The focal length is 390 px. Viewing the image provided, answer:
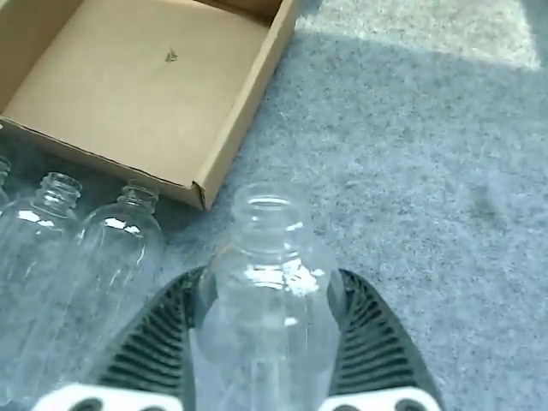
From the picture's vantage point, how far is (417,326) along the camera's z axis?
8.31 inches

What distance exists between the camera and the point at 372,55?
0.892 feet

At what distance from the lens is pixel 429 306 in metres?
0.215

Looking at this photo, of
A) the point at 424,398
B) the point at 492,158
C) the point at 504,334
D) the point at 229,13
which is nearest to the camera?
the point at 424,398

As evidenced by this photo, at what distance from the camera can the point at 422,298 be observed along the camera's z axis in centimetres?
21.6

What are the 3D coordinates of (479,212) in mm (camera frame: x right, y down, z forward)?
(119, 4, 236)

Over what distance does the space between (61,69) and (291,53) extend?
0.151m

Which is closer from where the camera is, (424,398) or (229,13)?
(424,398)

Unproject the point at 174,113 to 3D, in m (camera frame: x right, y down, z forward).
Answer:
(-0.069, -0.058, 0.244)

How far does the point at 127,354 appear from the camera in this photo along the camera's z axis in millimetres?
84

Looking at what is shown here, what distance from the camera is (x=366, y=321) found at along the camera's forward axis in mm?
100

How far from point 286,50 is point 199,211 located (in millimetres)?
130

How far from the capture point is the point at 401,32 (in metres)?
0.281

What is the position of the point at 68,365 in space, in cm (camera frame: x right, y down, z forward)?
(-10.8, 8.0, 19.4)

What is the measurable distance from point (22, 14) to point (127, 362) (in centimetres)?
23.7

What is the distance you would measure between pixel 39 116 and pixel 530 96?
12.71 inches

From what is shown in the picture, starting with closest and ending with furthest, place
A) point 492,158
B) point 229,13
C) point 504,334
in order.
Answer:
point 504,334, point 492,158, point 229,13

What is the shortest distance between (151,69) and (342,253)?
17.1 cm

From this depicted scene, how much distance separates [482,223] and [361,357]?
178mm

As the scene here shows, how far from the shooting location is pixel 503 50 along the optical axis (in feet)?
0.922

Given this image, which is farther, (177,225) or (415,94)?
(415,94)

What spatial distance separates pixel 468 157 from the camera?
9.79 inches

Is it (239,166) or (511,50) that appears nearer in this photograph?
(239,166)
